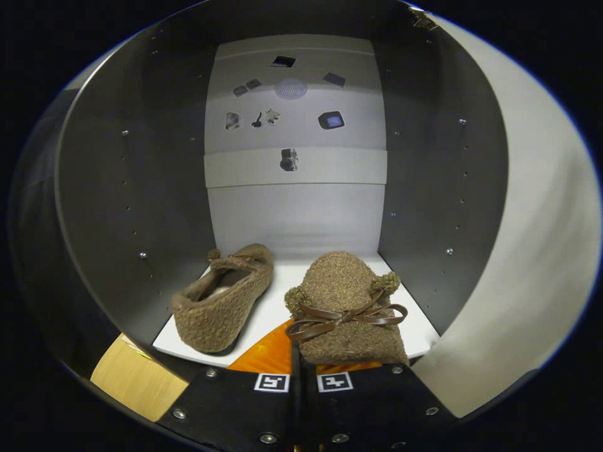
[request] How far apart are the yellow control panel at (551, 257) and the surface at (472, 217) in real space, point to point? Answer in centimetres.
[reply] not in view
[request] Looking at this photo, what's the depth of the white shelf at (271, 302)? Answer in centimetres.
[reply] 26.3
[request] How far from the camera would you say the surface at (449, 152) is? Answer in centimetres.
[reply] 16.0
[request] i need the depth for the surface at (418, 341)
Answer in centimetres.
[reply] 17.0
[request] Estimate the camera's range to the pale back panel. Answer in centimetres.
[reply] 37.8
